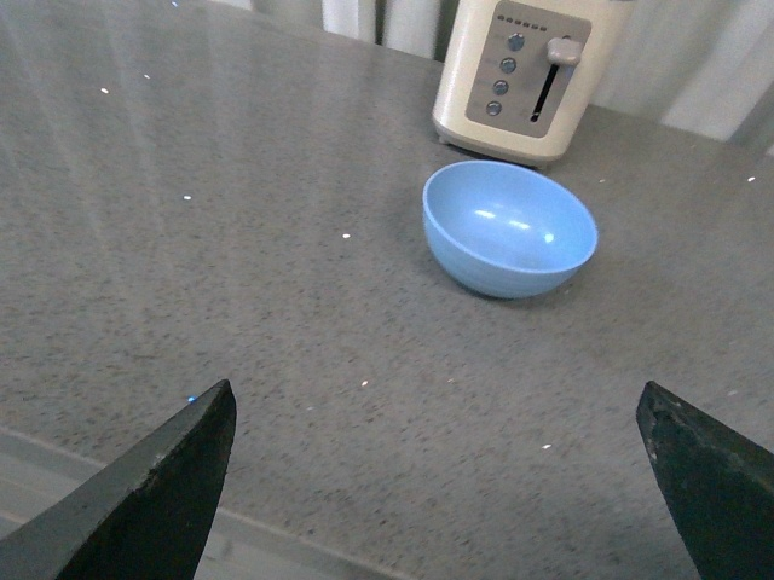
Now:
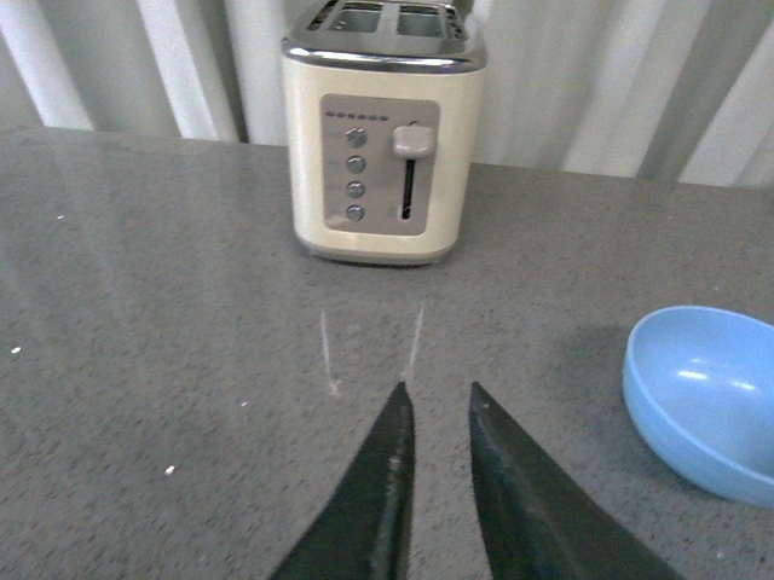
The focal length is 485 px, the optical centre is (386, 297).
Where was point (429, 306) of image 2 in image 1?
hidden
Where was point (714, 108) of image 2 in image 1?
out of view
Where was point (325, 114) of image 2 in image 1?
[497, 17]
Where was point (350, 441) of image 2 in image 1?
hidden
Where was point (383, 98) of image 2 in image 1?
[548, 11]
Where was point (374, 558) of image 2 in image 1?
on the gripper
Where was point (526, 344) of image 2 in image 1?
[609, 242]
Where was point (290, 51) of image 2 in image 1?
out of view
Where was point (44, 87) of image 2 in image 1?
out of view
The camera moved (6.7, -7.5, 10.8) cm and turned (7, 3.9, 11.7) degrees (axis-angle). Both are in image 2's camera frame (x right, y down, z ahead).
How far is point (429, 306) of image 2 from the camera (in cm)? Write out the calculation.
Match in image 1: hidden, so can't triangulate
Depth by eye ≈ 42.9 cm
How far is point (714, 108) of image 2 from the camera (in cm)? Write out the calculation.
Match in image 1: out of view, so can't triangulate
Depth by eye ≈ 57.6 cm
